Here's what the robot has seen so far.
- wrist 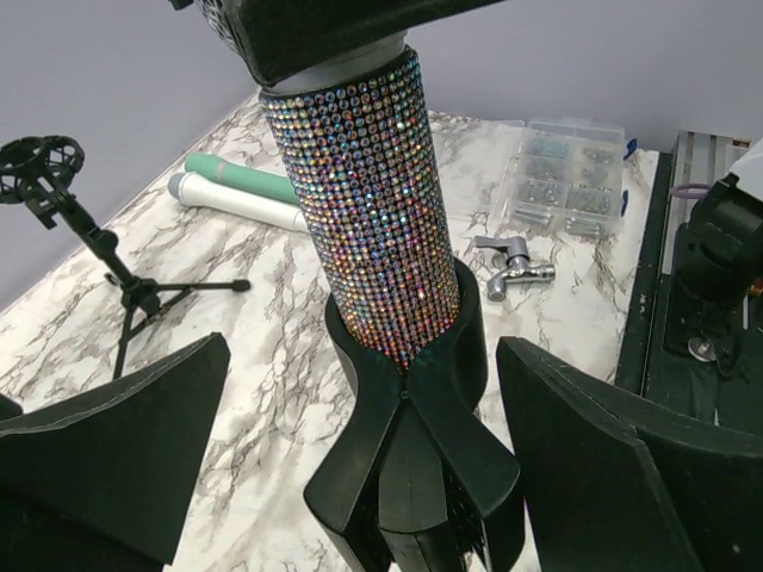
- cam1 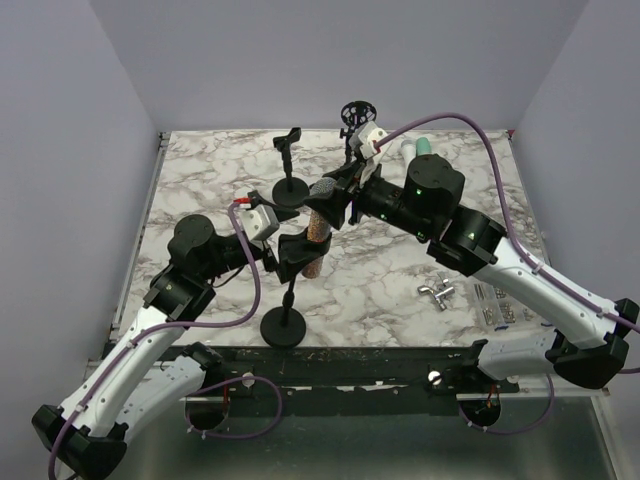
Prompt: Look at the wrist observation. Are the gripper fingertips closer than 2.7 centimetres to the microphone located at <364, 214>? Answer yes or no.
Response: No

